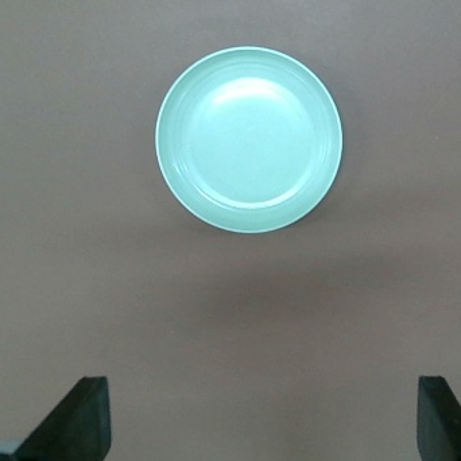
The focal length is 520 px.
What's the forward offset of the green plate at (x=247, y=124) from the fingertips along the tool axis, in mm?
416 millimeters
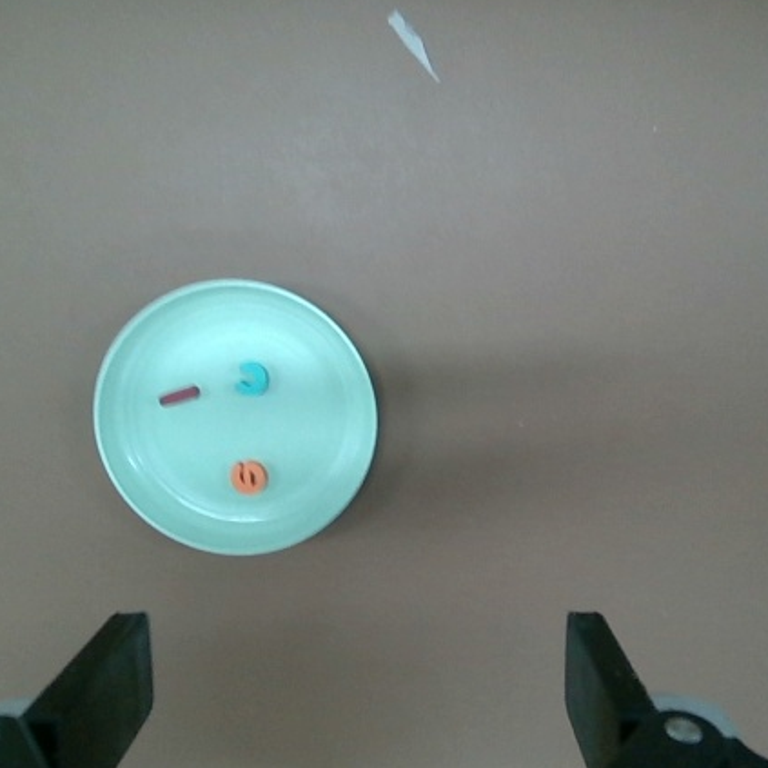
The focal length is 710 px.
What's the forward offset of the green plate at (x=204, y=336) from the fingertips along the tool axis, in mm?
346 millimeters
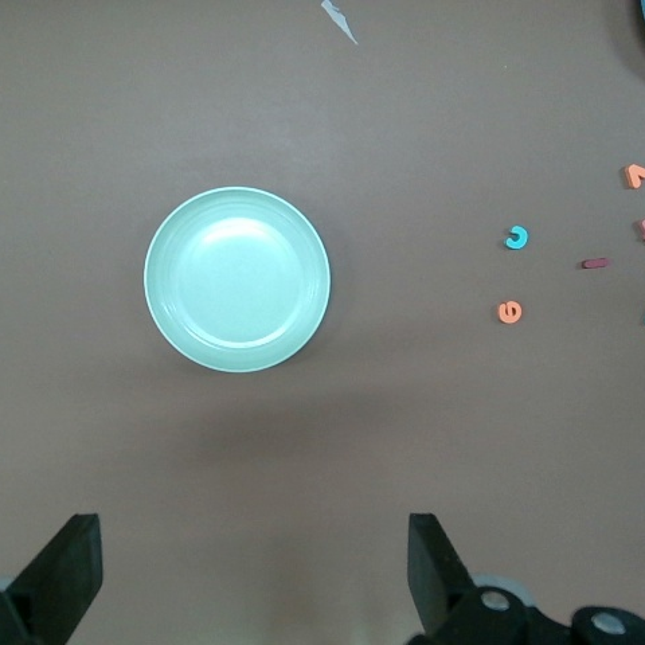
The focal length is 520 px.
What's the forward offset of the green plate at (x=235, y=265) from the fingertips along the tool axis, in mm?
416 millimeters
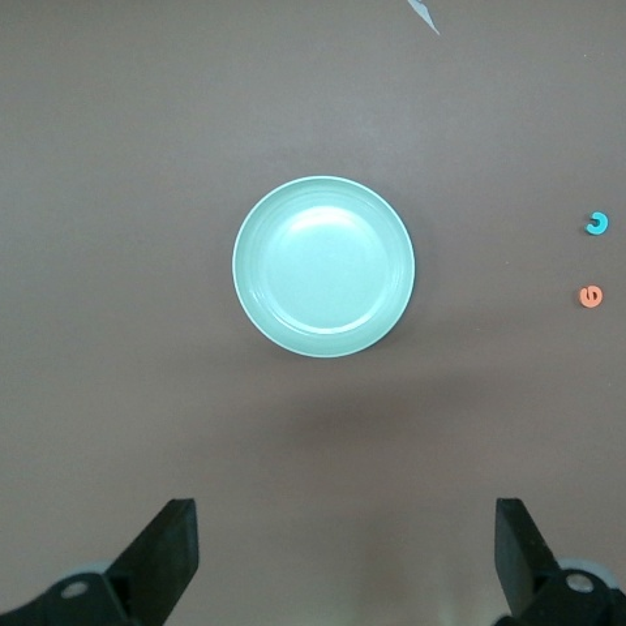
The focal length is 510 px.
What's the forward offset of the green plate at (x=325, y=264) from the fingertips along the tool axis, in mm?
413 millimeters
